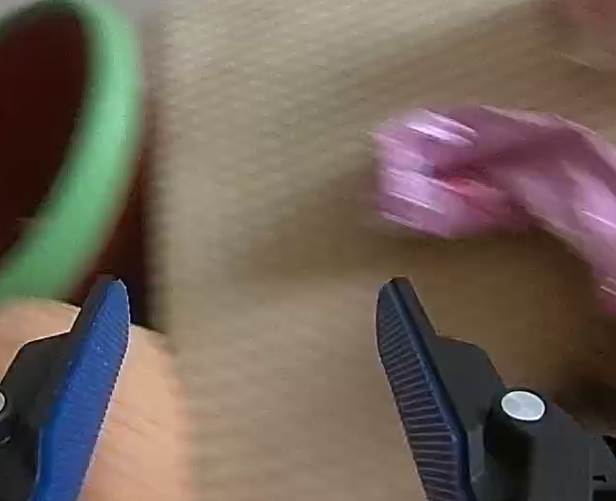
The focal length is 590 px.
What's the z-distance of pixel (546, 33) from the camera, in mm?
260 mm
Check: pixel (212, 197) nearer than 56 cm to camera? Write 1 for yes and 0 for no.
1
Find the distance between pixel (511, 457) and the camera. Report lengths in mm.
78 mm
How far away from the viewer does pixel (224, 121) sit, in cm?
29.5 cm
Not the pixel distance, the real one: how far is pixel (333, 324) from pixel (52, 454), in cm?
17.2 cm
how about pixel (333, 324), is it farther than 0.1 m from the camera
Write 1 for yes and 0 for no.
1
